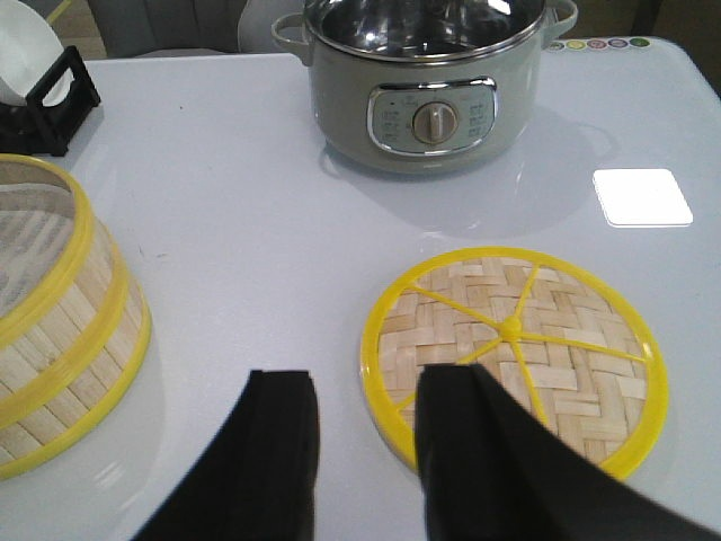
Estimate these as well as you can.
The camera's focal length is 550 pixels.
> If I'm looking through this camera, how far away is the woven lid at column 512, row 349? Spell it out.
Forty centimetres
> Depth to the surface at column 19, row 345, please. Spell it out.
Thirty-four centimetres
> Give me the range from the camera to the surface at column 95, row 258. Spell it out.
Thirty-nine centimetres
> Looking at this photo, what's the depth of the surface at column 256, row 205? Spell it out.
Fifty-eight centimetres
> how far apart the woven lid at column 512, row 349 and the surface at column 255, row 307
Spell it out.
Twenty-two centimetres
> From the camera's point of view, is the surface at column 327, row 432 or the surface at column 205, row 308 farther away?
The surface at column 205, row 308
